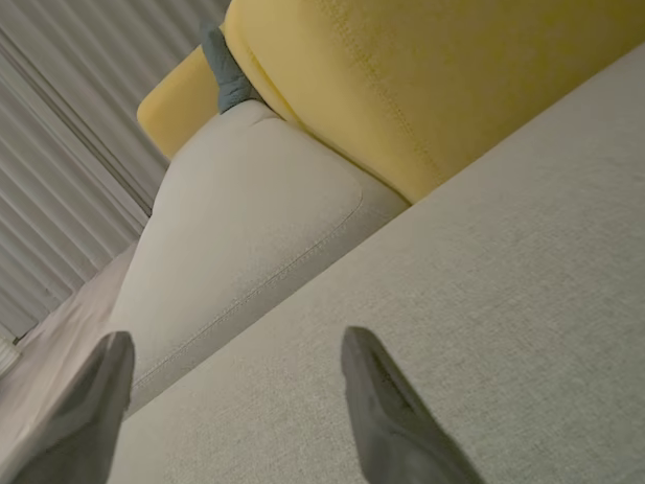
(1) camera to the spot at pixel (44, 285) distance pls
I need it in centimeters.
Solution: 380.3 centimeters
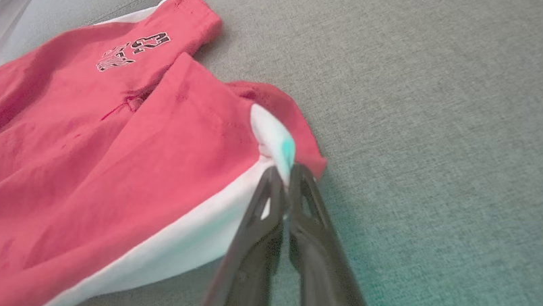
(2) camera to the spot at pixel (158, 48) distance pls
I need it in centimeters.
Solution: 25.5 centimeters
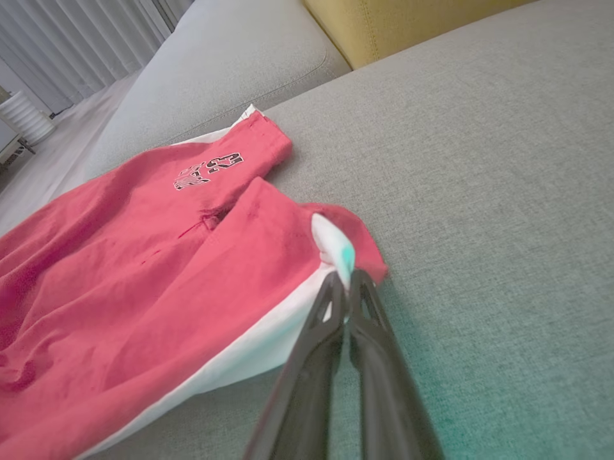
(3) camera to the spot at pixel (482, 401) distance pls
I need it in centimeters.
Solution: 11.3 centimeters
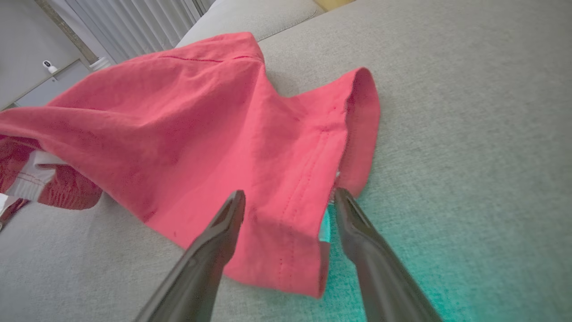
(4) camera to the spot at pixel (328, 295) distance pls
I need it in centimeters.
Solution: 9.9 centimeters
